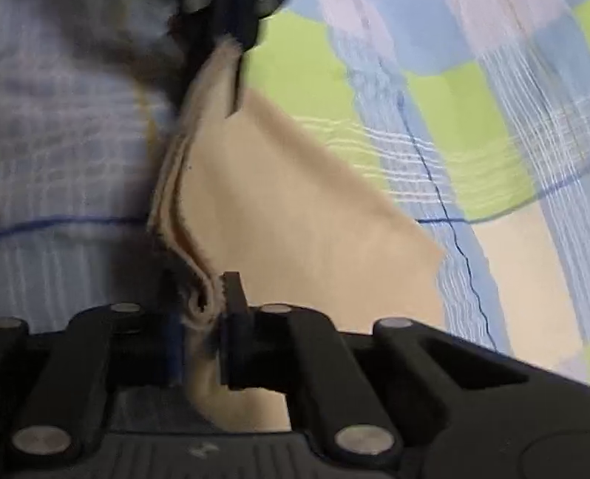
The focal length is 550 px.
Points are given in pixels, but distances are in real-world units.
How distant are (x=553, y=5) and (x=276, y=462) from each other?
663mm

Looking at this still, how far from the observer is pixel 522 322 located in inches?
19.70

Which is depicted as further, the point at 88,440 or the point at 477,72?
the point at 477,72

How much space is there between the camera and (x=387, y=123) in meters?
0.424

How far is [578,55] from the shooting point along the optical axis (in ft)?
1.832

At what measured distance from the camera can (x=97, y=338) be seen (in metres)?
0.087

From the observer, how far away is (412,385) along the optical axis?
0.259ft

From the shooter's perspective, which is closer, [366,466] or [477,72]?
[366,466]

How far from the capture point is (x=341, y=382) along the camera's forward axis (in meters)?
0.078

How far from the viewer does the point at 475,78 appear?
1.928 feet

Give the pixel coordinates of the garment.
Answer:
[290, 191]

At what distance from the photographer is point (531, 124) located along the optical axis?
0.574 m

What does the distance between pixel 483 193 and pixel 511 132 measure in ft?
0.278

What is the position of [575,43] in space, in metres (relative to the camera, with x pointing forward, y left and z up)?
(0.559, -0.336, 0.214)

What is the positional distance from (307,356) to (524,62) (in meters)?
0.598

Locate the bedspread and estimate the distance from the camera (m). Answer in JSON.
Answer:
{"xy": [548, 43], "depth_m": 0.569}

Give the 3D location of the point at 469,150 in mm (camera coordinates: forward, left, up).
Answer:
(569, -189, 90)

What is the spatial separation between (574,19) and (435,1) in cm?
17.3
